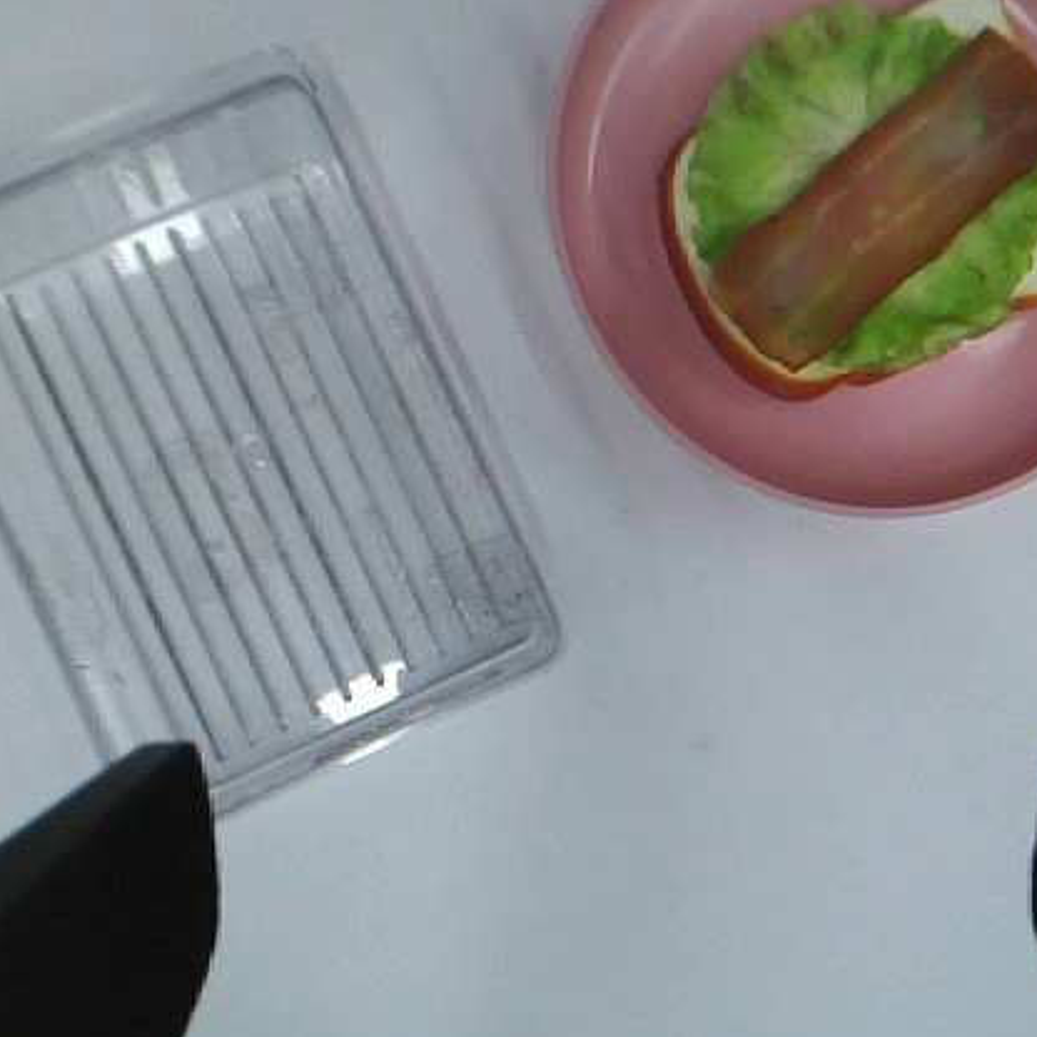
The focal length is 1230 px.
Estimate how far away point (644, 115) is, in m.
0.41
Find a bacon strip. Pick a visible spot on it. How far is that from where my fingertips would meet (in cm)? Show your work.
Where the fingertips would meet: pixel (623, 822), depth: about 12.1 cm
Bacon strip: pixel (903, 190), depth: about 38.7 cm
Ahead = object depth - fingertip depth = 38.7 - 12.1 = 26.6 cm
Right of the fingertips: about 8.8 cm
Down from the fingertips: about -12.8 cm
Total distance = sqrt(ahead^2 + right^2 + down^2) = sqrt(26.6^2 + 8.8^2 + (-12.8)^2) = 30.8 cm
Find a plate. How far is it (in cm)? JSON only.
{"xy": [963, 427], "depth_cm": 41.4}
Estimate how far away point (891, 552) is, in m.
0.42
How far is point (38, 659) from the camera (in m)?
0.39
